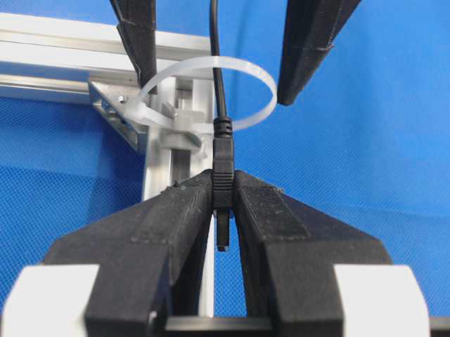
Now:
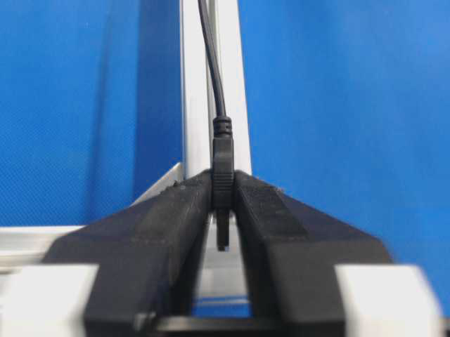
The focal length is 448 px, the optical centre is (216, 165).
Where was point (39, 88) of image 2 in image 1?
out of view
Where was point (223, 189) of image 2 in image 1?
moved
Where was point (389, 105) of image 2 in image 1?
out of view
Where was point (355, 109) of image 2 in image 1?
out of view
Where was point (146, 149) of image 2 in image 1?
out of view
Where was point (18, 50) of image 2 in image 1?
out of view
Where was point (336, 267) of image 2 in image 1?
on the gripper
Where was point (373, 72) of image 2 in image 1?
out of view
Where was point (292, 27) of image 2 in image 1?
out of view
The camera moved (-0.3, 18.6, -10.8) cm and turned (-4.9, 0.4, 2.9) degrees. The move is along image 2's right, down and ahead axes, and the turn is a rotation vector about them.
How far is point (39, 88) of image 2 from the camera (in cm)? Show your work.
In image 1: out of view, so can't triangulate
Depth ≈ 23.4 cm
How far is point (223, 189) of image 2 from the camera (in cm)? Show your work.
In image 1: it moved, so can't triangulate
Depth ≈ 14.6 cm
